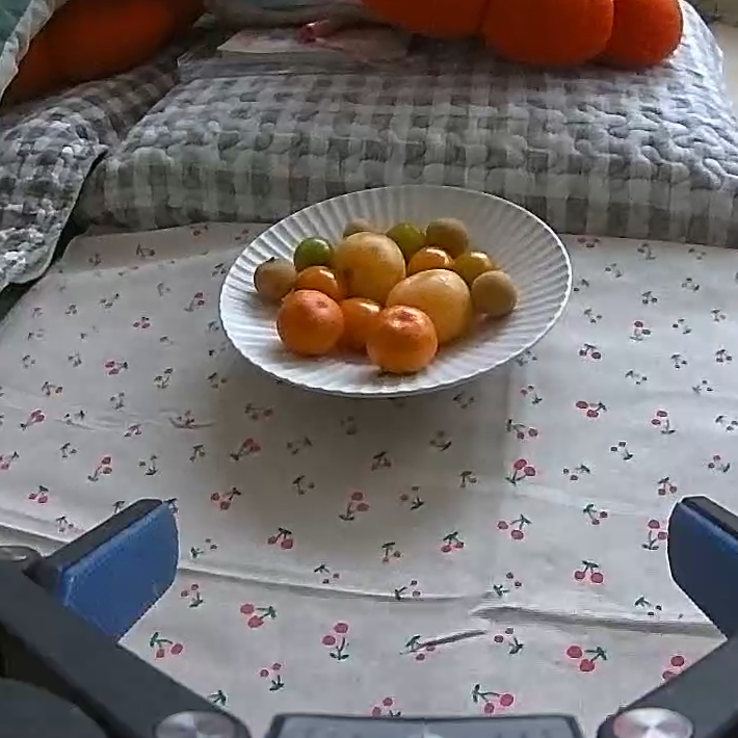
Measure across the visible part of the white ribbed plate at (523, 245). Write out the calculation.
Physical size ≈ 21.2 cm
Opposite edges: (223, 323), (568, 260)
Size in the image = √((568 − 223)² + (323 − 260)²) = 351 px
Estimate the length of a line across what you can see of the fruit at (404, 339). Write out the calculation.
Physical size ≈ 3.7 cm
Opposite edges: (368, 339), (438, 339)
Size in the image = 438 − 368 = 70 px
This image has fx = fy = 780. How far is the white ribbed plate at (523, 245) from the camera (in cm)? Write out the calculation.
Distance = focal length × physical size ÷ size in the image = 780 × 21.2 ÷ 351 = 47.1 cm
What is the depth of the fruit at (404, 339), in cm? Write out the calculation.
Distance = focal length × physical size ÷ size in the image = 780 × 3.7 ÷ 70 = 41.2 cm
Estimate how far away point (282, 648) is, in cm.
32.3
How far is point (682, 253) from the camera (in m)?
0.530
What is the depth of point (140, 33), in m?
0.742
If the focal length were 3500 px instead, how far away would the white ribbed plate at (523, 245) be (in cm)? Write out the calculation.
Distance = focal length × physical size ÷ size in the image = 3500 × 21.2 ÷ 351 = 211.4 cm
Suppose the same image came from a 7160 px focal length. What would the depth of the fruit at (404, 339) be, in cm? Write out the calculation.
Distance = focal length × physical size ÷ size in the image = 7160 × 3.7 ÷ 70 = 378.5 cm
